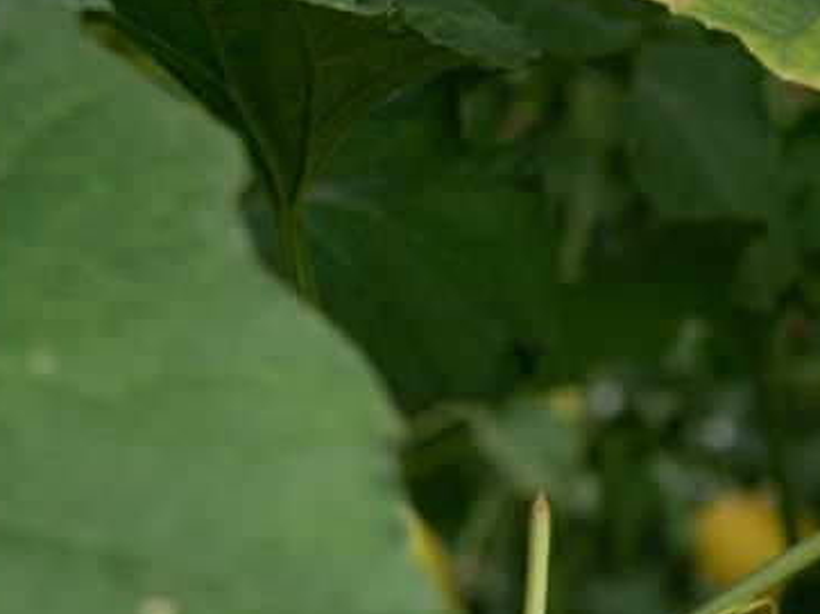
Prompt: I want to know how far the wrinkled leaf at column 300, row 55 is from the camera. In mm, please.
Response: 875 millimeters

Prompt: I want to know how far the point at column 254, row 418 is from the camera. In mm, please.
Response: 646 millimeters

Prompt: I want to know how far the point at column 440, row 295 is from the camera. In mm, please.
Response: 1143 millimeters

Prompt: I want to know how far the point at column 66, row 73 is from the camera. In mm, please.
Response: 687 millimeters

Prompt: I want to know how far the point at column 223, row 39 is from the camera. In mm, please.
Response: 872 millimeters

